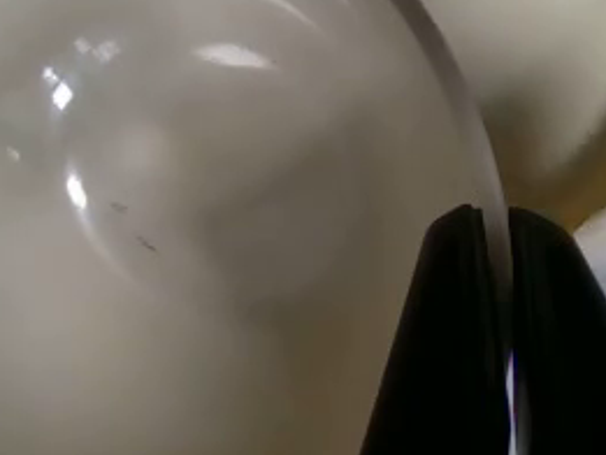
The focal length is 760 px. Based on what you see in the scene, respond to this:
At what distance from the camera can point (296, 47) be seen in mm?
186

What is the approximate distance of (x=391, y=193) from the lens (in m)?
0.180

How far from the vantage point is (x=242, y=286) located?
207 mm

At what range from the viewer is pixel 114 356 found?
208 millimetres

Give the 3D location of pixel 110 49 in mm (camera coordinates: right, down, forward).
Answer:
(-47, -44, 204)

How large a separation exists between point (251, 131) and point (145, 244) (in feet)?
0.141

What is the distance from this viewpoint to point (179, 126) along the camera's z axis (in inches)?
8.16

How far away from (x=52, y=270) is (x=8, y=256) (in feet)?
0.035

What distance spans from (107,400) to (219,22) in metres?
0.098

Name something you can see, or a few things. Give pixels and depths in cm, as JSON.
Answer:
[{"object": "large bowl", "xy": [98, 256], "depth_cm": 21.5}]

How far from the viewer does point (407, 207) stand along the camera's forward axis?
176mm

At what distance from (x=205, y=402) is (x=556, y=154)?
12.9cm

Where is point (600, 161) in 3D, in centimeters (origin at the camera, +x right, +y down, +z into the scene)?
(9.2, -2.1, 22.6)

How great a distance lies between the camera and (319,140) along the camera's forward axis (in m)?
0.193

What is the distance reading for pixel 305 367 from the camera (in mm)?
195
